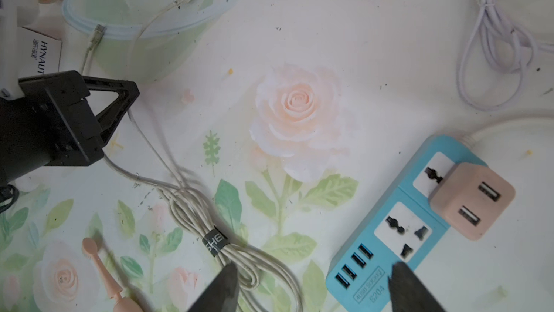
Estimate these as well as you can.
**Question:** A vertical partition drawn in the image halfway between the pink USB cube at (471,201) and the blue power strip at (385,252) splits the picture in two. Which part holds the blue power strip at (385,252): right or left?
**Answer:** left

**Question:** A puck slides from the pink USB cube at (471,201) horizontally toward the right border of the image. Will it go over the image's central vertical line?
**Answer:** no

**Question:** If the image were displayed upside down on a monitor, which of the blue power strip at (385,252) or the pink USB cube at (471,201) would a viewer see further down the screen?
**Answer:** the pink USB cube

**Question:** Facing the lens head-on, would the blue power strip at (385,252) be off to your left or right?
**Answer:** left

